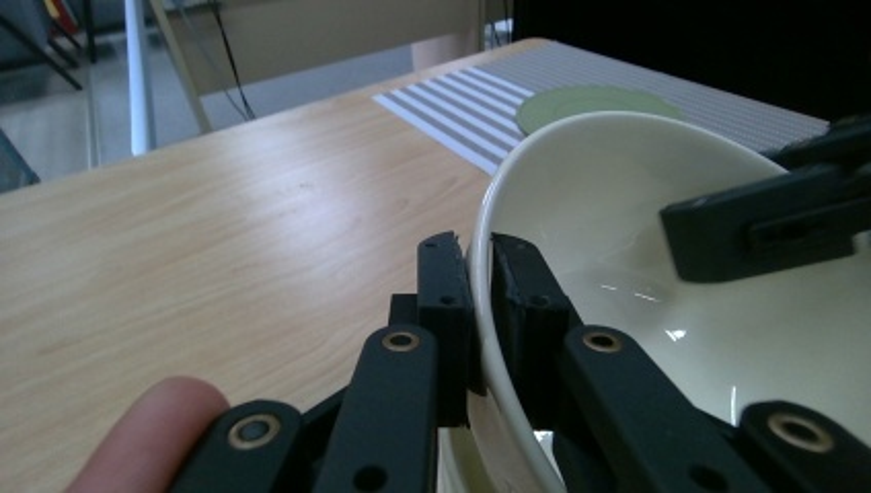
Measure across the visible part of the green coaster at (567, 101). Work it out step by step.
Real size ≈ 15.7 cm
Edges: (516, 114), (661, 98)
Size in the image = sqrt((661 - 516)^2 + (114 - 98)^2) = 146 px
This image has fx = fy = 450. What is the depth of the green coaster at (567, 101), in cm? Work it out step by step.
Distance = focal length * real size / size in the image = 450 * 15.7 / 146 = 48.4 cm
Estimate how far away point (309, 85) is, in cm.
196.8
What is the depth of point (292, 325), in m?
0.27
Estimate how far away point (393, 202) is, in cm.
36.0
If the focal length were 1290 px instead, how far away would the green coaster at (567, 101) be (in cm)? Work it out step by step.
Distance = focal length * real size / size in the image = 1290 * 15.7 / 146 = 138.7 cm
